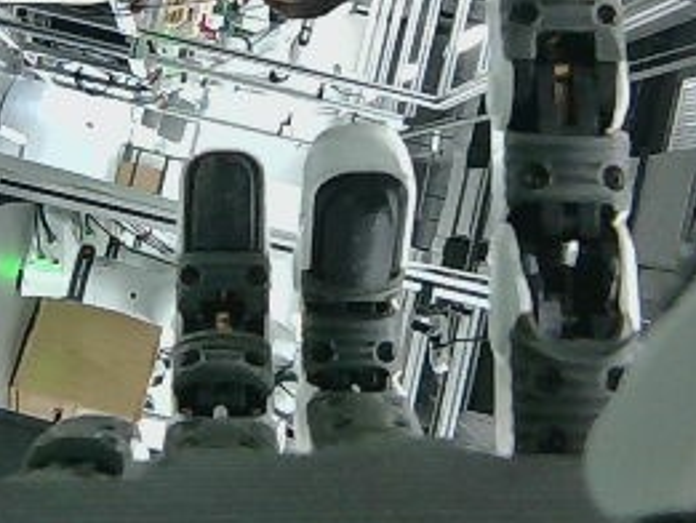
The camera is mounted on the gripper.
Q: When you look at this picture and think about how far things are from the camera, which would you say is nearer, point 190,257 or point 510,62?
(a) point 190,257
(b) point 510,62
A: (b)
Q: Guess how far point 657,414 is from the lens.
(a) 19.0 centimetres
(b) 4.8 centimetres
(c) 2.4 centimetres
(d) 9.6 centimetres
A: (d)
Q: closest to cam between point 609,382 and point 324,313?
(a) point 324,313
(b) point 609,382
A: (b)
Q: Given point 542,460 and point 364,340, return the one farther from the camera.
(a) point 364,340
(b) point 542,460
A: (a)
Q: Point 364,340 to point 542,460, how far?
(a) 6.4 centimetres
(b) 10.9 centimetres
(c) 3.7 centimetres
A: (b)
